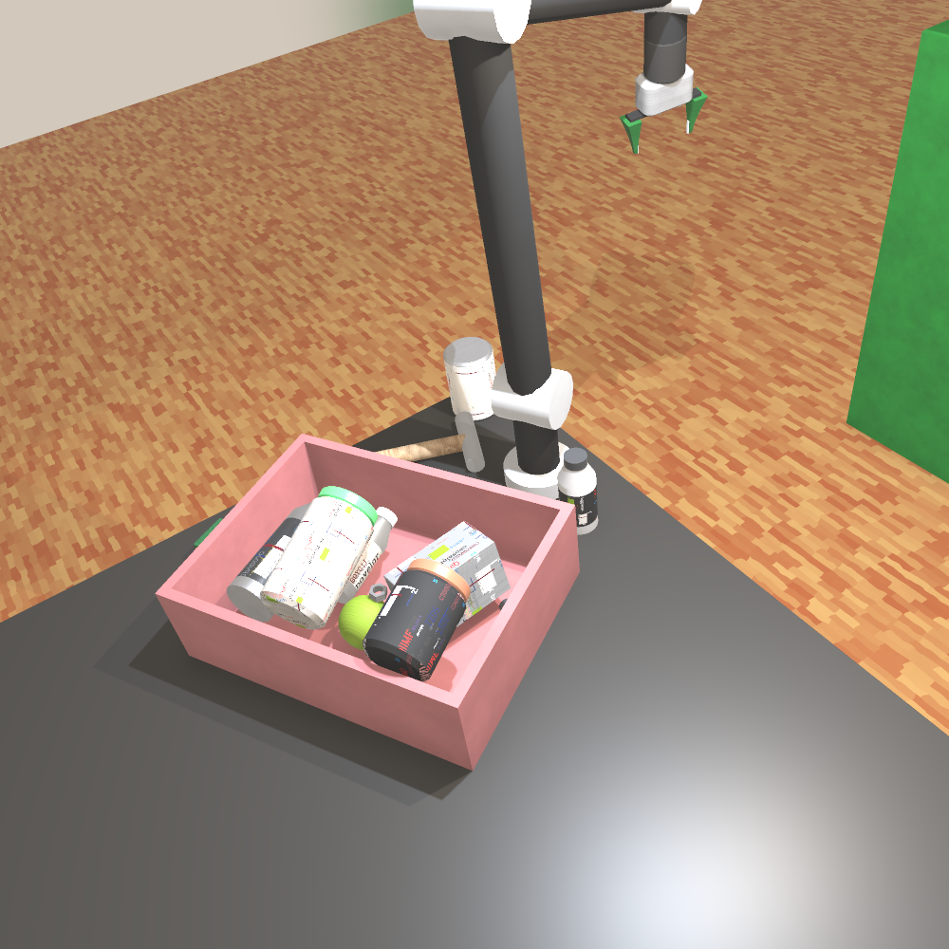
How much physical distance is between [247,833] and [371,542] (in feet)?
1.17

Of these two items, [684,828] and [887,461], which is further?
[887,461]

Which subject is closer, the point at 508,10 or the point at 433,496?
the point at 508,10

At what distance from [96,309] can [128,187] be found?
106.5 cm

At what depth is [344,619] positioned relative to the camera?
108.8cm

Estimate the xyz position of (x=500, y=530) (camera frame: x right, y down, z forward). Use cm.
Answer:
(3.3, 7.0, 117.2)

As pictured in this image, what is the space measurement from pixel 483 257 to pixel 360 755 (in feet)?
8.52

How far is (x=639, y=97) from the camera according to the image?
1.35m

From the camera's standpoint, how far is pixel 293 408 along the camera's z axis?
284.1cm

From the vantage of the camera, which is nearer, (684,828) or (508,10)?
(508,10)

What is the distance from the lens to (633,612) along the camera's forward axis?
1118 millimetres

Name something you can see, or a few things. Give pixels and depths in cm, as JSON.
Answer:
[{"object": "bottle", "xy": [579, 489], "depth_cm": 116.6}]

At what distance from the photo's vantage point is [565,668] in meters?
1.07

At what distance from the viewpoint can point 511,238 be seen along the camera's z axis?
1.00m

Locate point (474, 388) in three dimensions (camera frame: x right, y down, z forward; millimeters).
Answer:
(1, -127, 1374)

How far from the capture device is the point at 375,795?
98.3cm

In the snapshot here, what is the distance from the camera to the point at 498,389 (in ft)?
3.89

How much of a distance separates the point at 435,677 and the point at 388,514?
215 millimetres
